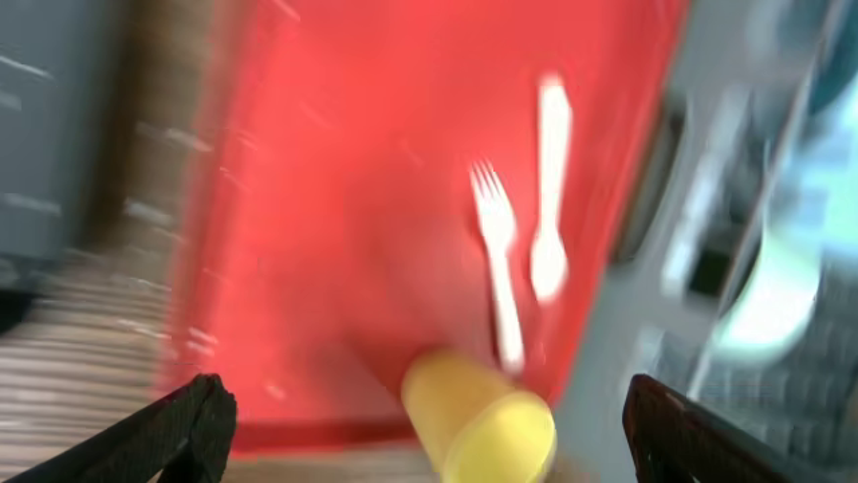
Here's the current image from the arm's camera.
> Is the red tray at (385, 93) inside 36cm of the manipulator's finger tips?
Yes
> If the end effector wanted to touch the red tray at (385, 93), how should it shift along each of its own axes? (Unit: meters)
The hand-frame displacement from the fingertips to the red tray at (385, 93) is 0.026m to the left, 0.039m up and 0.196m forward.
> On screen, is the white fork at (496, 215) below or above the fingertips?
The white fork at (496, 215) appears above the fingertips in the picture.
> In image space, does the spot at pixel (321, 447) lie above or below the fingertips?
In the 2D image, the spot at pixel (321, 447) is below the fingertips.
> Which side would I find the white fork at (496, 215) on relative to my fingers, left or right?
I'd say right.
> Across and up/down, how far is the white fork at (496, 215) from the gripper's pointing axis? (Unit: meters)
It's 0.047m to the right and 0.044m down in the gripper's frame.
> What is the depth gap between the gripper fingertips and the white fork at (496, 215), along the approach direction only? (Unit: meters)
Something like 0.209m.
